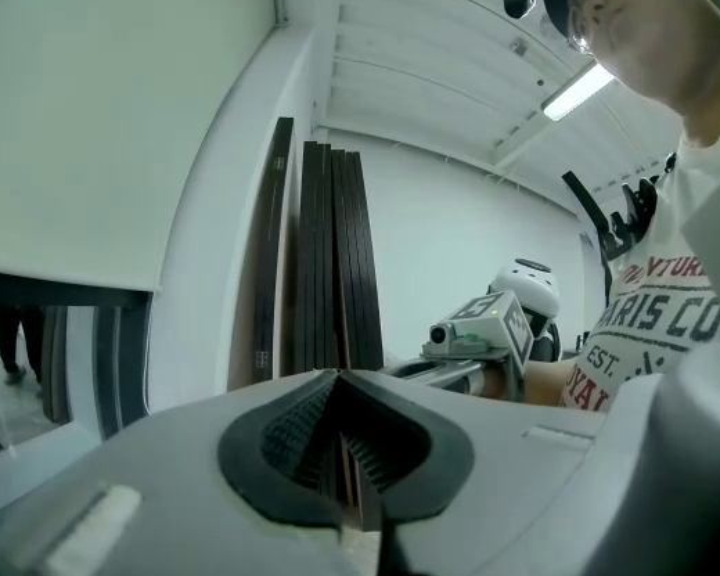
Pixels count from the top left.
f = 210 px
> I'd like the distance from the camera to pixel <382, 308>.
158 cm
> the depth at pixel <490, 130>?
161 cm
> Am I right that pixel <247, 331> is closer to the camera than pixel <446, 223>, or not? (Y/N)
Y
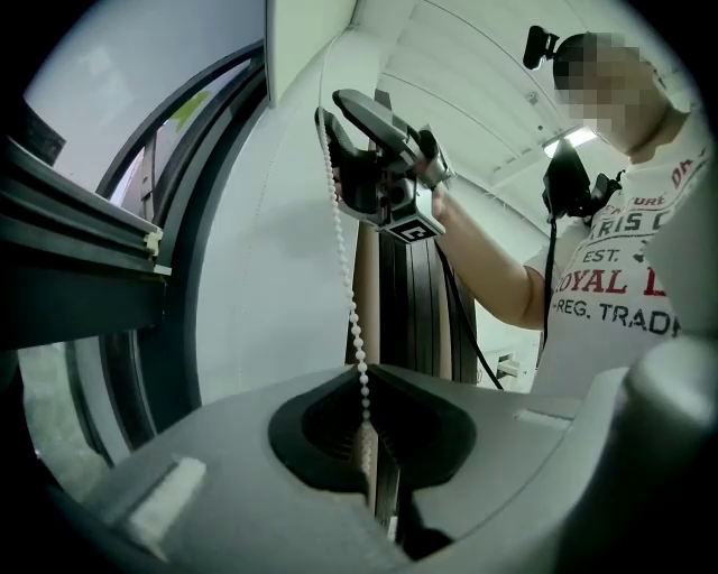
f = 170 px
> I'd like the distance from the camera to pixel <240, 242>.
23 cm
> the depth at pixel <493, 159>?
143 cm
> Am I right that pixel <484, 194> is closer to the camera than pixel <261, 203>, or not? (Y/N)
N
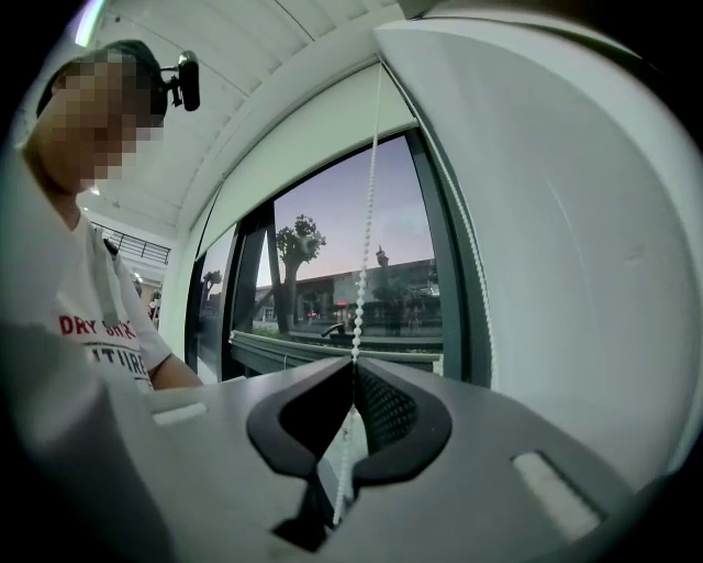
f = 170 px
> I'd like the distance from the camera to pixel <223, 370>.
55 cm
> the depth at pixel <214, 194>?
143 cm
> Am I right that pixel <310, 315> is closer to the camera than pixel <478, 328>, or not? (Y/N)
N
